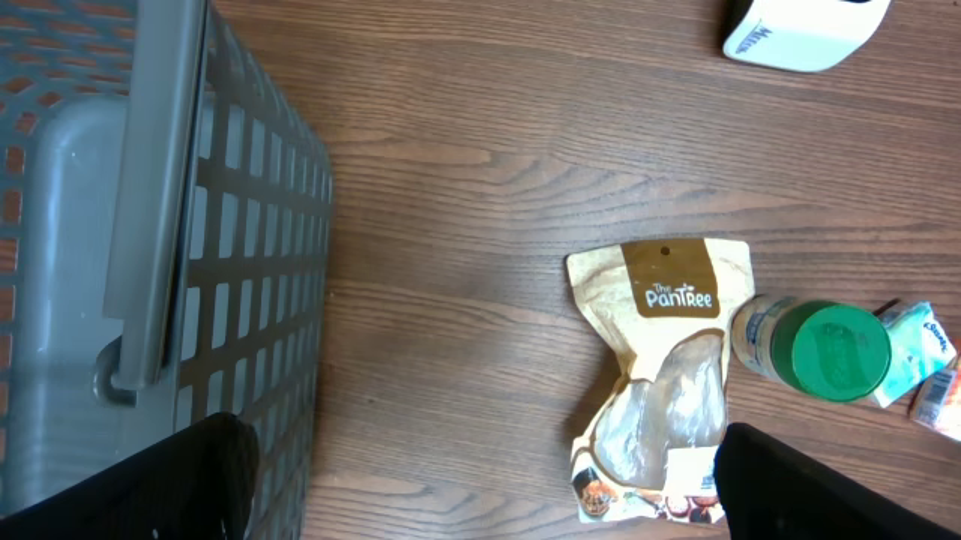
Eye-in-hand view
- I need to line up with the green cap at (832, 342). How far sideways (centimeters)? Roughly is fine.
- right by 23 centimeters
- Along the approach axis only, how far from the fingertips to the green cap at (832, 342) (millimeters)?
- 197 millimeters
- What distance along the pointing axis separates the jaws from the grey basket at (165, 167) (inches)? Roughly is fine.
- 2 inches
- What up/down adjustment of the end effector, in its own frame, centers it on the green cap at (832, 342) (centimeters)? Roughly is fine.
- down by 11 centimeters
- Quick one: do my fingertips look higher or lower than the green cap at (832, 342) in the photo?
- lower
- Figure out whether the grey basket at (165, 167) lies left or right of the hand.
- left
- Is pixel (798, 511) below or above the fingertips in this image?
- below
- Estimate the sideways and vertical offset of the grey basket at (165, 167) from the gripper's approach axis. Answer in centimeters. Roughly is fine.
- left by 8 centimeters, up by 4 centimeters
